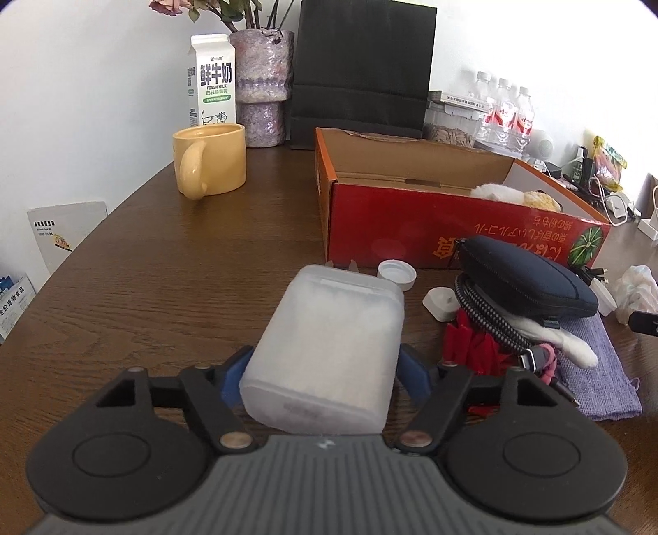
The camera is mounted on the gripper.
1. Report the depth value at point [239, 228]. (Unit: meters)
0.286 meters, roughly.
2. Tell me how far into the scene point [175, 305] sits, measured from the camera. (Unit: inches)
Maybe 7.7 inches.
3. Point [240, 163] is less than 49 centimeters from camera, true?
yes
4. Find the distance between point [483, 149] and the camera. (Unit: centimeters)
Close to 53.6 centimeters.
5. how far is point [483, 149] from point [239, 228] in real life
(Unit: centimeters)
My estimate is 52.4 centimeters.
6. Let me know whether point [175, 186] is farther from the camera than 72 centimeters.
no
